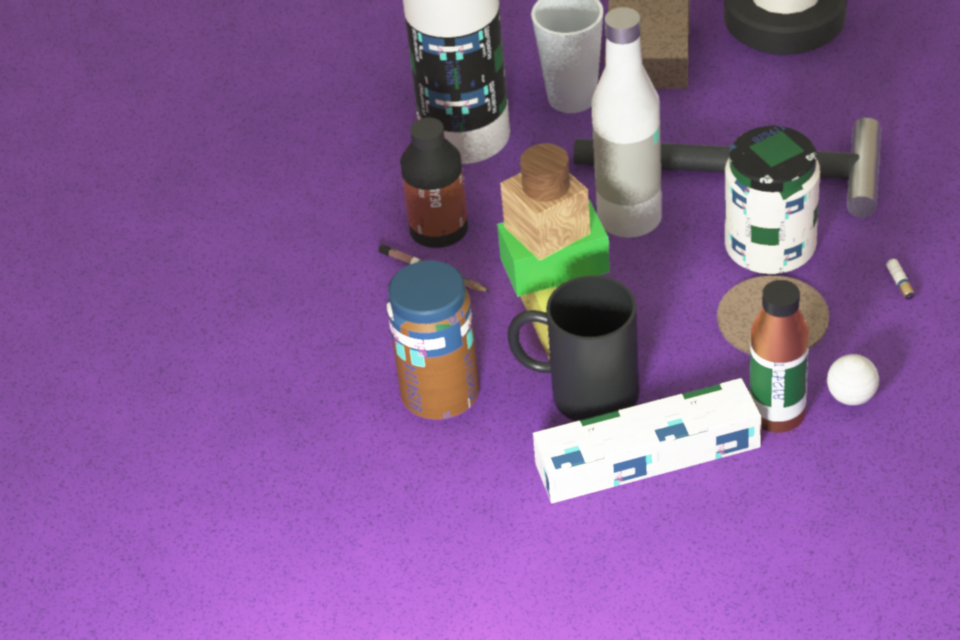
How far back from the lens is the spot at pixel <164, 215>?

2.09 m

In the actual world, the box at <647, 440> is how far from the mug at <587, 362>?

0.08 m

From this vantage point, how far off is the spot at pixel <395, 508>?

1.82 m

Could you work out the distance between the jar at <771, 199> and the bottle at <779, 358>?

0.19 m

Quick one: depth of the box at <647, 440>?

1.80 m

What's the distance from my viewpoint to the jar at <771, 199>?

1.91 m

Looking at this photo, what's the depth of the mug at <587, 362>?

1.81 m

